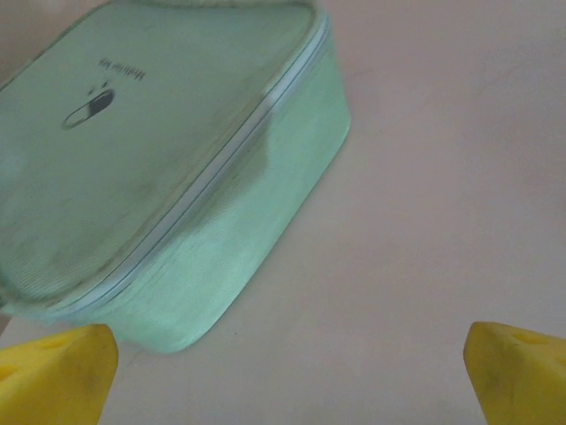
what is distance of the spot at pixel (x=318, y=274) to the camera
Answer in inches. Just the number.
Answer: 8.3
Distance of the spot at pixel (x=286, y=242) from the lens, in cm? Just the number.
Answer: 23.1
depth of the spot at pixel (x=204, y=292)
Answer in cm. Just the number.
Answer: 19.2
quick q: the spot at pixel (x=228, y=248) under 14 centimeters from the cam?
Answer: No
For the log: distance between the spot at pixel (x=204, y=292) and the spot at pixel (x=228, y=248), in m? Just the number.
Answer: 0.028
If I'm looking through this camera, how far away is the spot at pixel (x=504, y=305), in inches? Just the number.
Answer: 6.7
